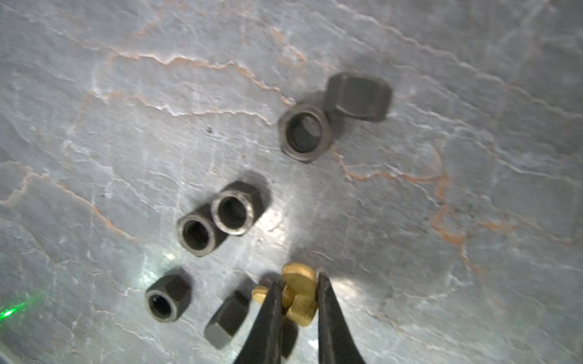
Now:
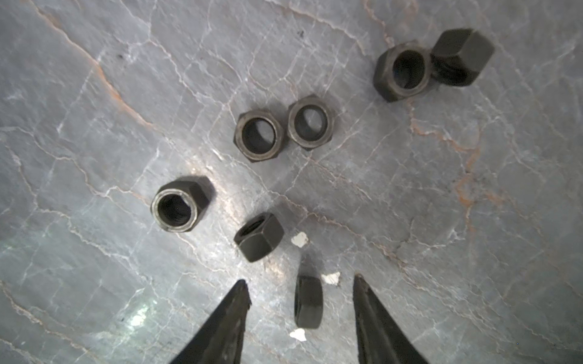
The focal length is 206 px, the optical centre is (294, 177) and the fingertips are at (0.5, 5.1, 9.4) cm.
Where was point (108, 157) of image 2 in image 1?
[118, 267]
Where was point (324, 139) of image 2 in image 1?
[248, 224]
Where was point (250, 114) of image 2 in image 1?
[184, 218]
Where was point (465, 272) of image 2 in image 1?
[491, 324]
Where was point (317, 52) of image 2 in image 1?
[228, 139]
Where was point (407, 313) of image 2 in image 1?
out of view
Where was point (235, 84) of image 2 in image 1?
[177, 190]
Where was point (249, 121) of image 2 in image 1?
[185, 225]
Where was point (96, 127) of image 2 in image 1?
[106, 248]
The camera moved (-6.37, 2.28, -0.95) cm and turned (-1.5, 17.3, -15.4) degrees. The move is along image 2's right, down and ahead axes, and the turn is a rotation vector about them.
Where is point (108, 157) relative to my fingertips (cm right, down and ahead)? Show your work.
In image 1: (118, 267)
Lens distortion: small
Corrected for the turn = (118, 267) rotated by (1.5, -17.3, 15.4) degrees = (-60, 217)
Disparity in x = -60 - 108 = -168 px
Pixels from centre = -60 - 294 = -354 px
Depth = (focal length · move right - pixels from centre · move ahead) / disparity = (206 · (-6.37) - (-354) · (-0.95)) / (-168) = (-1312.22 - 336.3) / (-168) = -1648.52 / (-168) = 9.8 cm
Right of the camera = (x - centre x) · depth / focal length = (108 - 294) · 9.8 / 206 = -8.8 cm
Down from the camera = (y - centre y) · depth / focal length = (157 - 177) · 9.8 / 206 = -1.0 cm
From the fingertips = (right, down, depth) - fingertips = (-8.8, -1.0, 9.8) - (0.5, 5.1, 9.4) = (-9.3, -6.1, 0.4) cm
Between the fingers? no
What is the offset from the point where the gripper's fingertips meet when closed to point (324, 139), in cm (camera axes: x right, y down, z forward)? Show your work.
In image 1: (248, 224)
Lens distortion: small
Corrected for the turn = (248, 224) rotated by (1.5, -17.3, 15.4) degrees = (165, 200)
Disparity in x = 165 - 324 = -159 px
Pixels from centre = 165 - 294 = -129 px
Depth = (focal length · move right - pixels from centre · move ahead) / disparity = (206 · (-6.37) - (-129) · (-0.95)) / (-159) = (-1312.22 - 122.55) / (-159) = -1434.77 / (-159) = 9.0 cm
Right of the camera ≈ 1.3 cm
Down from the camera ≈ -1.5 cm
From the fingertips = (right, down, depth) - fingertips = (1.3, -1.5, 9.0) - (0.5, 5.1, 9.4) = (0.8, -6.6, -0.4) cm
Between the fingers? no
